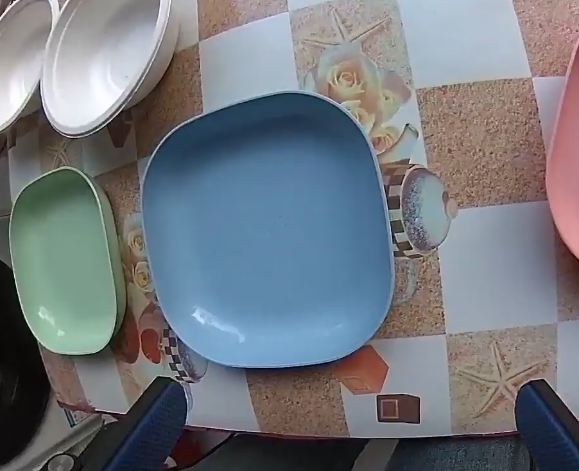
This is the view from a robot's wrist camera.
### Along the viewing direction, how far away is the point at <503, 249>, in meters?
0.158 m

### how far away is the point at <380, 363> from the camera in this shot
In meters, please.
0.187 m

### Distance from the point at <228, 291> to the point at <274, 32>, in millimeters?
144 mm

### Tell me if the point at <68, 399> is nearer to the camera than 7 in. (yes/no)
No

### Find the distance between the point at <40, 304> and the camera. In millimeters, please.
300 mm

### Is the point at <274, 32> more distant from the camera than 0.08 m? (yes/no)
Yes

